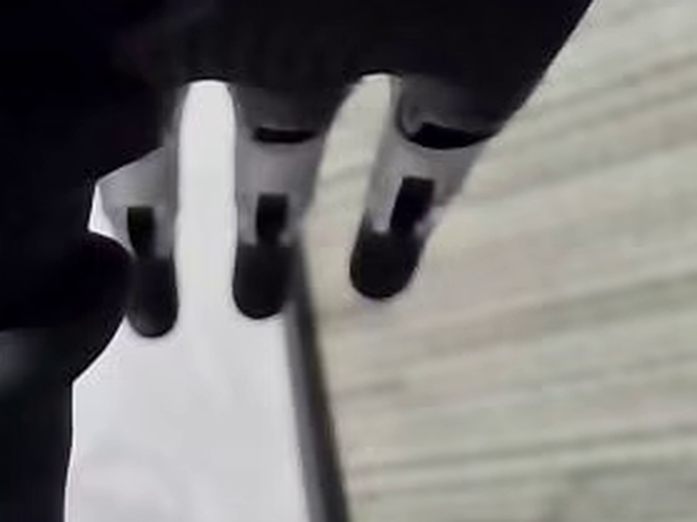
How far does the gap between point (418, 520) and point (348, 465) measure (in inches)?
2.91

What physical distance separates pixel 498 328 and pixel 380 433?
126 millimetres

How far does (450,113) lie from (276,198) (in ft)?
0.17

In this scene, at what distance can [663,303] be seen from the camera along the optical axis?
593 mm

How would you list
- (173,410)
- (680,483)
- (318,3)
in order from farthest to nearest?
(680,483)
(173,410)
(318,3)

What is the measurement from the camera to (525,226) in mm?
640

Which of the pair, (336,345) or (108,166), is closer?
(108,166)

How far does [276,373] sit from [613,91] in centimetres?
32.7

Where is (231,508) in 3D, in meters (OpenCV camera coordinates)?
(-0.078, 0.169, 0.498)

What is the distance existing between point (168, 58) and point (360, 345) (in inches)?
24.02

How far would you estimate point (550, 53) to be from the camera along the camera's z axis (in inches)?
3.86

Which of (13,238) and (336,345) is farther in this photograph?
(336,345)

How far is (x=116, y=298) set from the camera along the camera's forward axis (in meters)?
0.06

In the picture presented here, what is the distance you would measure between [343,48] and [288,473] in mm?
545

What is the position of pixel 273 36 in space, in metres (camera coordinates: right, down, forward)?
(-0.007, -0.021, 0.076)

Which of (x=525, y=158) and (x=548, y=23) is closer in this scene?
(x=548, y=23)

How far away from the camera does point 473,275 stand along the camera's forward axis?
0.65 meters

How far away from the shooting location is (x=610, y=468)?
57.7cm

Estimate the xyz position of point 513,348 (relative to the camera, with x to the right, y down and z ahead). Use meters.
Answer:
(0.126, 0.070, 0.621)

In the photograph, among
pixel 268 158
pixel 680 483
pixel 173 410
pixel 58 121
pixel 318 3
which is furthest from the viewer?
pixel 680 483

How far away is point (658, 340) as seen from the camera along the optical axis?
588 mm

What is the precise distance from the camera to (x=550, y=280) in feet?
2.04

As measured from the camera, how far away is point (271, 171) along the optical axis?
138 millimetres
